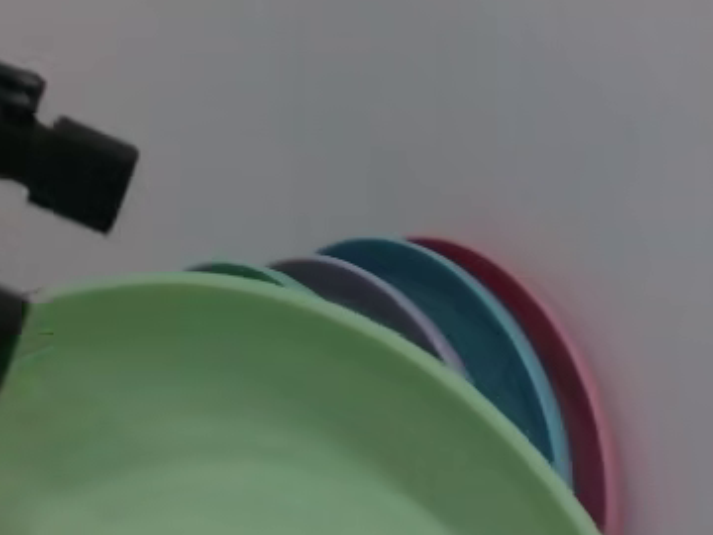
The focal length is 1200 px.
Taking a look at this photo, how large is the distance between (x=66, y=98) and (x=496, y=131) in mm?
268

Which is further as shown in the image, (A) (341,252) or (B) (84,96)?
(B) (84,96)

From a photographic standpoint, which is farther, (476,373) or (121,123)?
(121,123)

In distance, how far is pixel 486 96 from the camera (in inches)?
18.65

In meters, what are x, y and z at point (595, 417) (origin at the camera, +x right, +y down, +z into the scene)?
(0.086, 0.054, 0.434)

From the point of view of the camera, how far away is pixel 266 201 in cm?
56.0

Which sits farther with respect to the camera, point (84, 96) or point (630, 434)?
point (84, 96)

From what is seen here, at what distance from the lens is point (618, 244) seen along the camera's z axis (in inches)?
17.44

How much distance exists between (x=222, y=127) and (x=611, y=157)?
0.21m

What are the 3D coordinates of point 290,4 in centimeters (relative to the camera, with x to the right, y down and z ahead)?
(-3.0, -11.8, 53.6)

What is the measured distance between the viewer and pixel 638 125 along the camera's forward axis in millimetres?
431

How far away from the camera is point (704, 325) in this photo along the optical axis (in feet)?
1.39

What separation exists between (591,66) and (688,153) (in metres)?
0.05

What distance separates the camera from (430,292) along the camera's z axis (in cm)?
43.1

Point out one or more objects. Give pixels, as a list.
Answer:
- plate (195, 518)

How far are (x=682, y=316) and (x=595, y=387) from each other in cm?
4.3

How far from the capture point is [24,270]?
680 millimetres

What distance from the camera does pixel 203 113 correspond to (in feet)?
1.90
